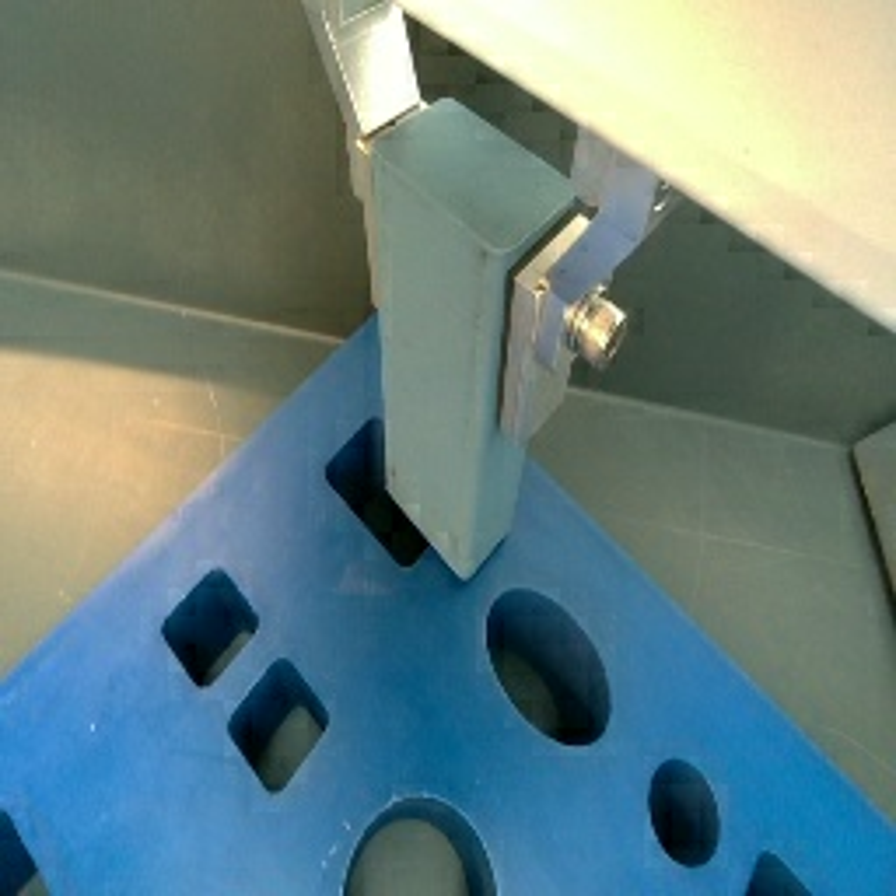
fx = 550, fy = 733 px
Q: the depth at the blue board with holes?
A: 17.8 centimeters
